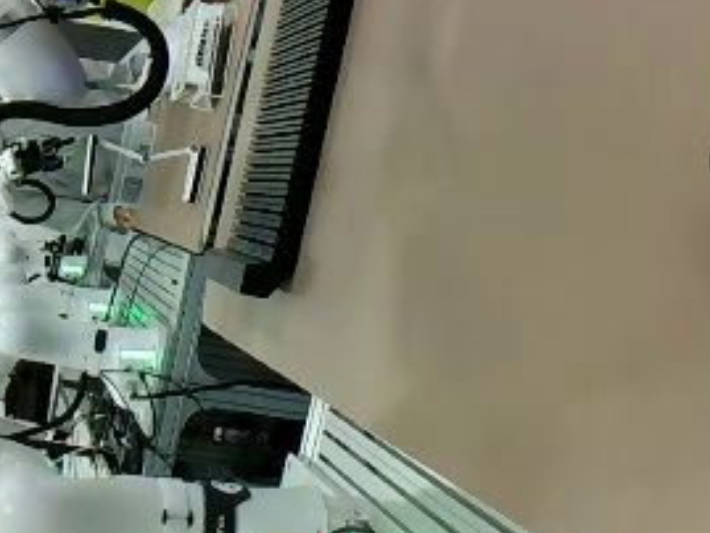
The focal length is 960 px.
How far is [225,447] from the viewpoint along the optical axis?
2345 mm

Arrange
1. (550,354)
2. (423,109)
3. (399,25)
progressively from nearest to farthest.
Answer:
1. (550,354)
2. (423,109)
3. (399,25)

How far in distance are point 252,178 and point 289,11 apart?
0.622 feet

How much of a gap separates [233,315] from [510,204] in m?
0.56

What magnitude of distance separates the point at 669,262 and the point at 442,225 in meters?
0.24

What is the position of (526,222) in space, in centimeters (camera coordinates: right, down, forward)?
(9.9, -2.5, 54.2)

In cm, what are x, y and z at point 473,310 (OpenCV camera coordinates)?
(7.3, 2.6, 58.0)

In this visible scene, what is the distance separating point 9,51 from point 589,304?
694 mm

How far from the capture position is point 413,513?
897mm

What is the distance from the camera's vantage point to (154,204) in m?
2.50

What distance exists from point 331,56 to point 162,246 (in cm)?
158.3

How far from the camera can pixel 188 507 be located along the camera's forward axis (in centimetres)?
99.7

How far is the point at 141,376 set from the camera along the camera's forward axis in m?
2.11

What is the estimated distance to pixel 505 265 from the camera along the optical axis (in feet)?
1.82

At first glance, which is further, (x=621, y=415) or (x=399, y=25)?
(x=399, y=25)

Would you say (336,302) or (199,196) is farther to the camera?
(199,196)

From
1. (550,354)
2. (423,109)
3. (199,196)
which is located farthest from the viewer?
(199,196)

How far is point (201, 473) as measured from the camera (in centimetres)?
224.9

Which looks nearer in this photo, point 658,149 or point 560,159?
point 658,149

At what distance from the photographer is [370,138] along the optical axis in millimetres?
789

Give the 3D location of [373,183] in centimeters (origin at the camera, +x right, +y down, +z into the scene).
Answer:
(1.5, -6.7, 76.2)

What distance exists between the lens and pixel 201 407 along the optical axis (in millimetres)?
2140

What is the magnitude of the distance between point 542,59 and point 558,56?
1.6cm
